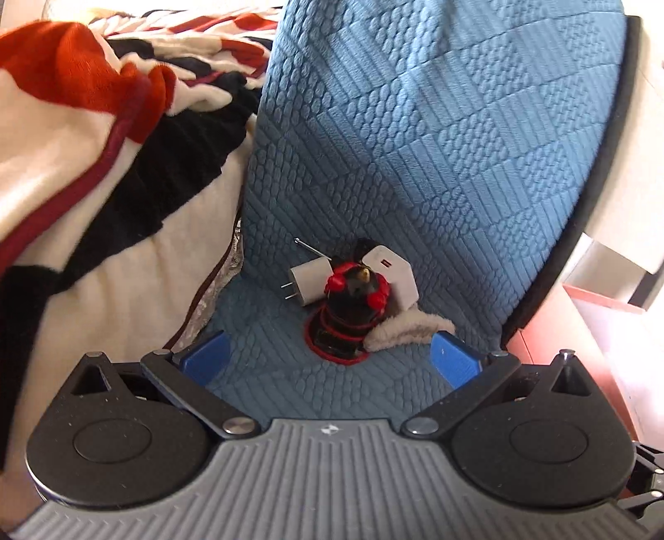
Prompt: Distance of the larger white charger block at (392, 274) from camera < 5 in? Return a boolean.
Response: False

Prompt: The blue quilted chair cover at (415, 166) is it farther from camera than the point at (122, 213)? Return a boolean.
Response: True

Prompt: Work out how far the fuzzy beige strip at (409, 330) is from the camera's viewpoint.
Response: It's about 32.3 cm away.

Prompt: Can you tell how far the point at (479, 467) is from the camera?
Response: About 4.4 cm from the camera.

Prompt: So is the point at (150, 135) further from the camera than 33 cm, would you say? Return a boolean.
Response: False

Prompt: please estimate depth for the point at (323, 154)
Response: Roughly 29.5 cm.

